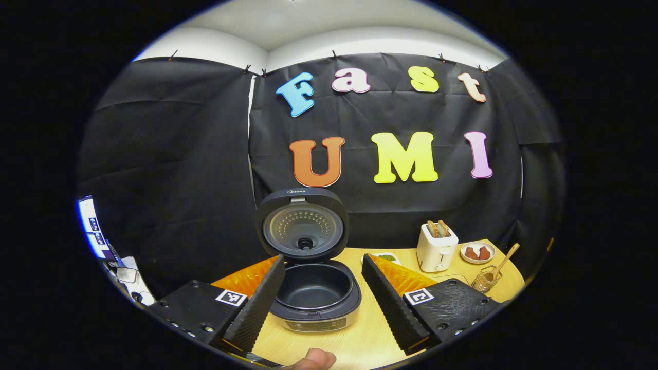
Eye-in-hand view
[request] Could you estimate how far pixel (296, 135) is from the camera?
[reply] 87.3 cm
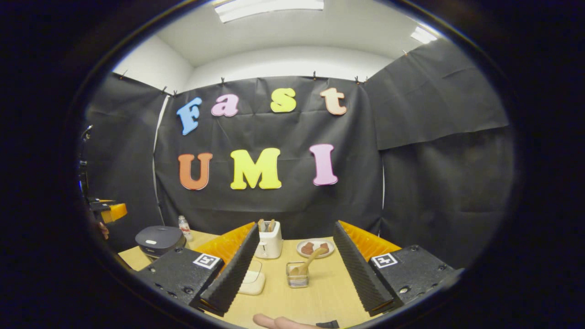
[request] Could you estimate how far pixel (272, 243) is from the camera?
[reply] 57.2 cm
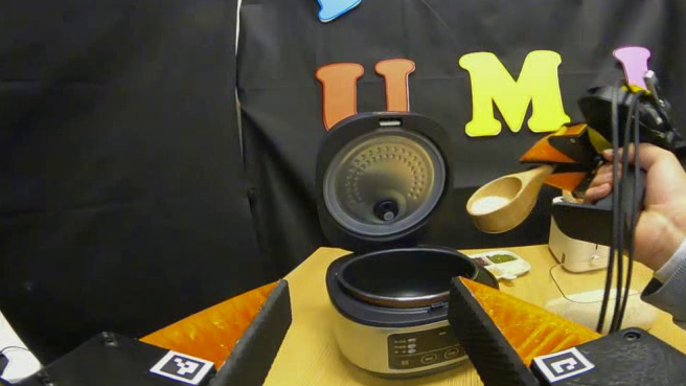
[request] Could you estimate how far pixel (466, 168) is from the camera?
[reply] 92.6 cm
